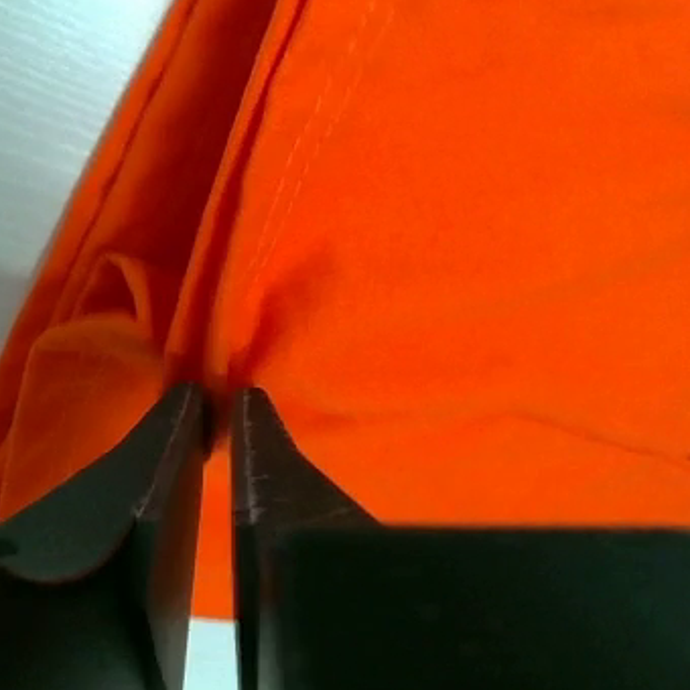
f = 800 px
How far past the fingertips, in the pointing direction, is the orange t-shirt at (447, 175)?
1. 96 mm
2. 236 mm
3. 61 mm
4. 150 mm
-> 3
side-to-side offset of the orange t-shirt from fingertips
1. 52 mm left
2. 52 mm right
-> 2
